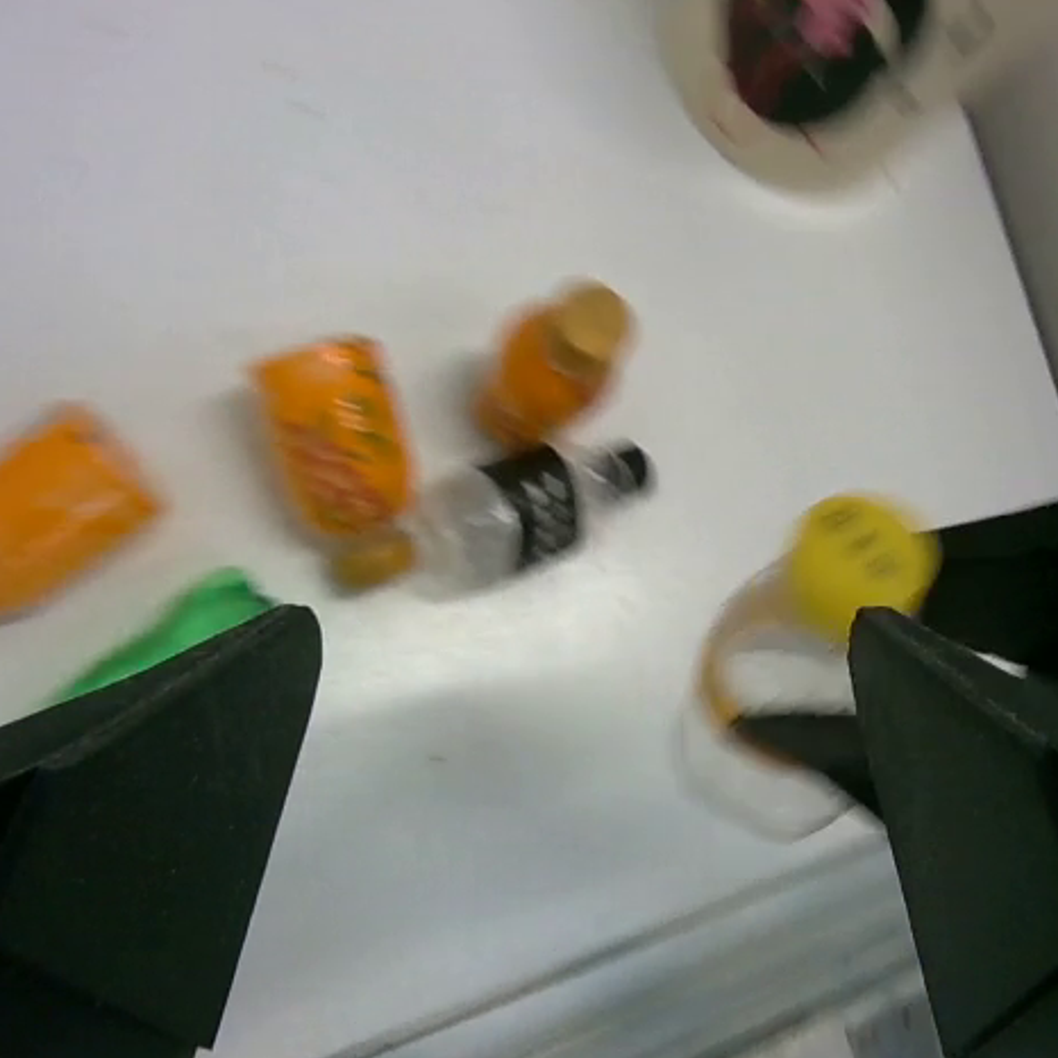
**Question:** Which piece, right or left, would the orange bottle at pixel x=17, y=527 land in if the picture were sliced top to bottom at a point between the orange bottle at pixel x=17, y=527 and the gold cap at pixel x=593, y=316?
**Answer:** Left.

**Question:** Placing cropped thumbnails of the orange bottle at pixel x=17, y=527 and the green bottle at pixel x=225, y=600 side by side in their original left-to-right order, which would be at the left end, the green bottle at pixel x=225, y=600 or the orange bottle at pixel x=17, y=527?
**Answer:** The orange bottle.

**Question:** If the wrist camera were rolled a half turn about its viewing axis before the shot, which side of the tan cap at pixel x=375, y=559 would the gold cap at pixel x=593, y=316 appear on, right or left?
**Answer:** Left.

